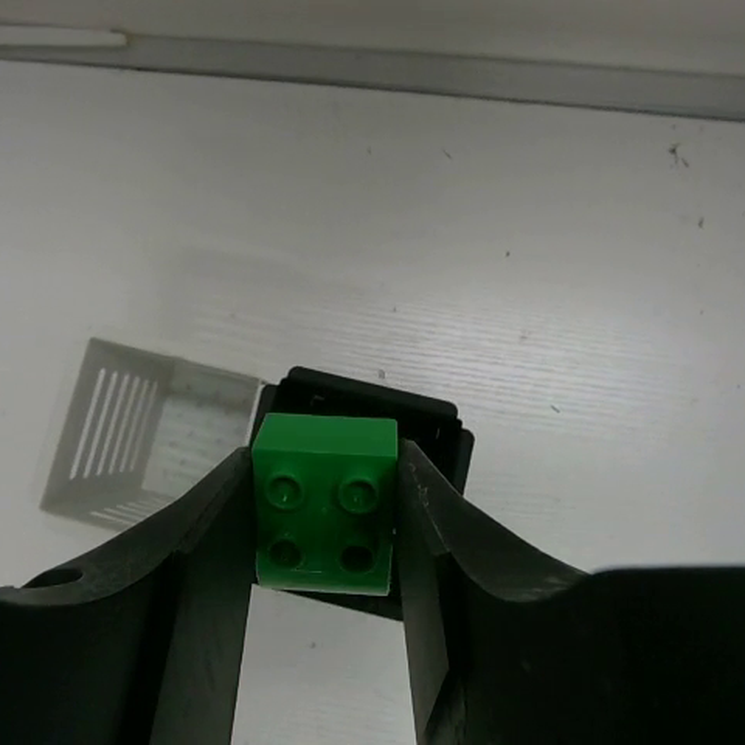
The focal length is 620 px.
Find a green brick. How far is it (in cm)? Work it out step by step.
Location: (323, 469)
Edges: (317, 590), (326, 418)
Size in pixels = sqrt((326 - 317)^2 + (590 - 418)^2) = 172 px
Real size ≈ 3.9 cm
Distance = focal length * real size / size in pixels = 620 * 3.9 / 172 = 14.1 cm
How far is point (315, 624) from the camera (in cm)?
33.6
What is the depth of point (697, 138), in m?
0.352
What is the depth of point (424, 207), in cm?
35.7
